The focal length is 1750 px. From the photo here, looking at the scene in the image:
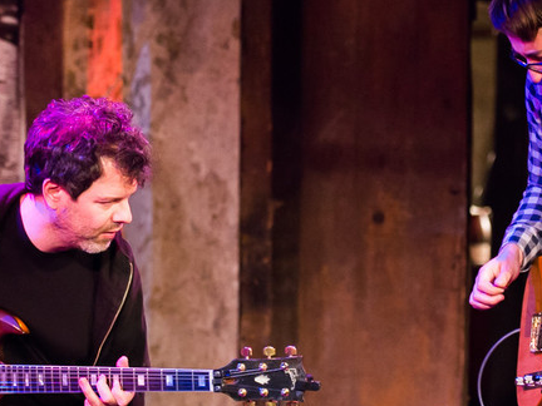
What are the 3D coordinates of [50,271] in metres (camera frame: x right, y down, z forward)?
(-0.72, 0.22, 5.69)

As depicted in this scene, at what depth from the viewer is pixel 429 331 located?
8736 millimetres

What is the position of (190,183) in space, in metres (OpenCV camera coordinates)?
(-0.39, -0.09, 8.49)

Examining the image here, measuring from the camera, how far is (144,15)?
845 cm

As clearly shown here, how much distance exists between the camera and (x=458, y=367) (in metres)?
8.69

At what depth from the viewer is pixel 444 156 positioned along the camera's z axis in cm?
863

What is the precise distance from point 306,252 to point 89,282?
3.15m

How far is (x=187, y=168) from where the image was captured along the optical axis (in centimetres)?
850

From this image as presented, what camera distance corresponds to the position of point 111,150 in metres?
5.40

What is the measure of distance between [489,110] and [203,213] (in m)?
1.50

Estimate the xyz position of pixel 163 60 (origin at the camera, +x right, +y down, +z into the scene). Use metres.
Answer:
(-0.52, -0.69, 8.47)

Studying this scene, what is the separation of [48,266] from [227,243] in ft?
9.32

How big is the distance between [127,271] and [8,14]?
2.75 meters

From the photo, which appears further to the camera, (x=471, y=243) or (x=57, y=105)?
(x=471, y=243)

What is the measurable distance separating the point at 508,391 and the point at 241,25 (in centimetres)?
226

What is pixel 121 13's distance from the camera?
8.47 metres

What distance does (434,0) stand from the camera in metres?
8.59

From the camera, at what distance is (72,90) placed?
856 centimetres

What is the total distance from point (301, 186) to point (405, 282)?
2.33ft

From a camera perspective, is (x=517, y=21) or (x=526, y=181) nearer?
(x=517, y=21)

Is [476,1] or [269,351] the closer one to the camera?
[269,351]
